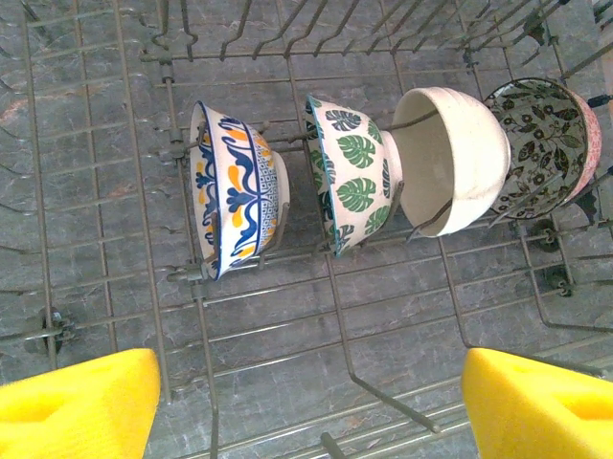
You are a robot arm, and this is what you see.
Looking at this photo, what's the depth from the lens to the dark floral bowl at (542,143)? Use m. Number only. 0.343
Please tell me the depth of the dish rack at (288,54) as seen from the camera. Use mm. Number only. 376
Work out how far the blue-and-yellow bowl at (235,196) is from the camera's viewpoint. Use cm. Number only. 21.5
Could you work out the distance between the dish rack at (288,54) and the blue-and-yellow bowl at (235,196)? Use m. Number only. 0.226
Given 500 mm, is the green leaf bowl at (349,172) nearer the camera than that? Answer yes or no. yes
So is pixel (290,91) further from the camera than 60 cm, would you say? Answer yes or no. no
